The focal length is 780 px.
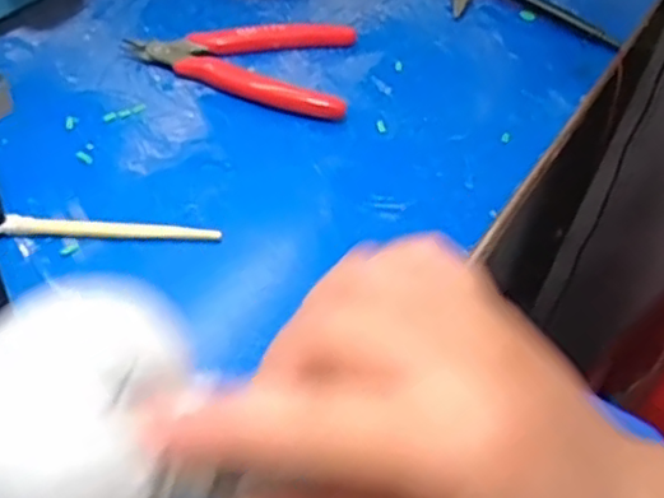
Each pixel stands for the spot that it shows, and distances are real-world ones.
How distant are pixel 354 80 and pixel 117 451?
28.5 centimetres

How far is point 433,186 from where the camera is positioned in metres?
0.373

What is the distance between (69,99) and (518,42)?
258 mm

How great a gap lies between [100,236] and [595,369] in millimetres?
1044

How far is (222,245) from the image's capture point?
0.339m

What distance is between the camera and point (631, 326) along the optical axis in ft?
3.782

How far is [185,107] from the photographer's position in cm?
39.5

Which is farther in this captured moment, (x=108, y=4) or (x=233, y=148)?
(x=108, y=4)

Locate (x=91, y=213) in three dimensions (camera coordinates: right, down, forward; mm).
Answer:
(-106, -16, 343)

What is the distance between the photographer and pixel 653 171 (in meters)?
0.971

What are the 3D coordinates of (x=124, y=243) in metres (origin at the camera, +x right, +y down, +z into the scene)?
(-0.089, -0.002, 0.333)

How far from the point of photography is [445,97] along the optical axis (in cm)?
41.9

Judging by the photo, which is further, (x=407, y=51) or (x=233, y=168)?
(x=407, y=51)

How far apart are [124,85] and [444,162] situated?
170 mm

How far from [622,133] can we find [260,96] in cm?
59.9

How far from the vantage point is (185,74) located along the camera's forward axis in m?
0.403

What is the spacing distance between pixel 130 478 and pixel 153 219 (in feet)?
0.585

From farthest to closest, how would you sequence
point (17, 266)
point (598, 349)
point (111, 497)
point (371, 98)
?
point (598, 349)
point (371, 98)
point (17, 266)
point (111, 497)

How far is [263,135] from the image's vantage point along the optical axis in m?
0.386

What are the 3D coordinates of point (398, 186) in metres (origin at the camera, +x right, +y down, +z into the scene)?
(0.032, -0.030, 0.370)

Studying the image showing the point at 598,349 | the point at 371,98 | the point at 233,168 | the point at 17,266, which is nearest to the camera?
the point at 17,266

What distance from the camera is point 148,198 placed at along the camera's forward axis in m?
0.352

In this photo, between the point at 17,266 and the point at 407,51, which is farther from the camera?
the point at 407,51
